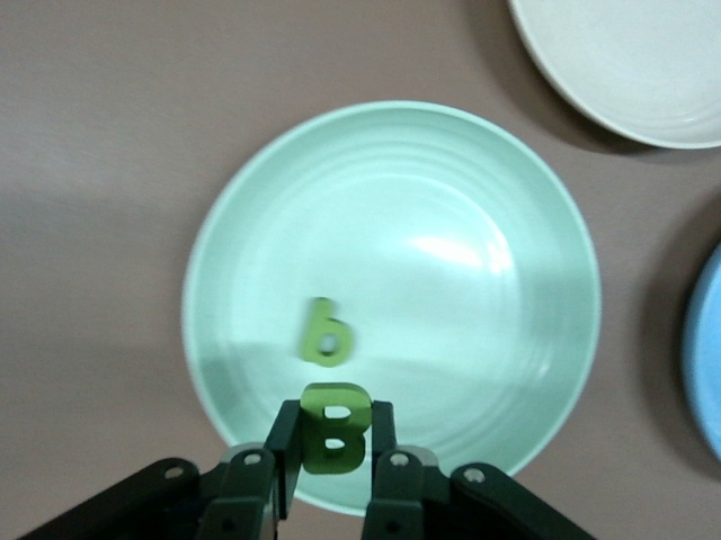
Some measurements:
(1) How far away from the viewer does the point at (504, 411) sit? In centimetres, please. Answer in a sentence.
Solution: The point at (504, 411) sits about 23.1cm away.
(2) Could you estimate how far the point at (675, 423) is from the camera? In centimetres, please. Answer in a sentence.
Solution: It's 26.0cm away.
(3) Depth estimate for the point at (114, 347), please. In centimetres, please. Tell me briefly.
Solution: Maybe 21.4cm.
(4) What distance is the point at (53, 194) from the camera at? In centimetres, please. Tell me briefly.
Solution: Close to 20.4cm.
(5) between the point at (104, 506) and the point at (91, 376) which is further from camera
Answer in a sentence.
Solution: My answer is the point at (91, 376).
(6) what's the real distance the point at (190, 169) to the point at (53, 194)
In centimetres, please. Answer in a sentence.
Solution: It comes to 6.4cm.
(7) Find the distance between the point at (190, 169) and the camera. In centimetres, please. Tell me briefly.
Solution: Estimated at 21.1cm.
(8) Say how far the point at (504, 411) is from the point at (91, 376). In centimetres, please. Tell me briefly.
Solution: About 21.1cm apart.
